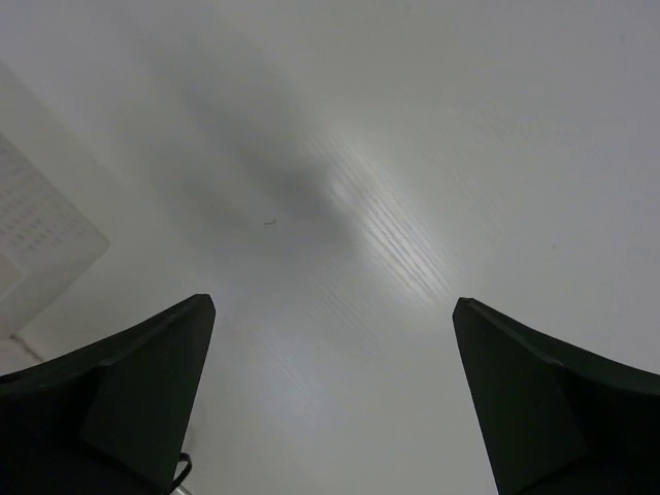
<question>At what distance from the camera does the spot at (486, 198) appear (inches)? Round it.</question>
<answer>That's 14 inches.</answer>
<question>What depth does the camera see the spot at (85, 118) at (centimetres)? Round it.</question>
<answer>32 centimetres.</answer>
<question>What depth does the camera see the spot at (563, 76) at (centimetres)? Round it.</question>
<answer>It's about 33 centimetres away.</answer>
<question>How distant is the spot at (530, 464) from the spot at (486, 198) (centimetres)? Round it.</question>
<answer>I get 28 centimetres.</answer>
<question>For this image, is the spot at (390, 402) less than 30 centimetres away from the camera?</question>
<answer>No.</answer>
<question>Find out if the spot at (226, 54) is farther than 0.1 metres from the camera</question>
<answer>Yes.</answer>
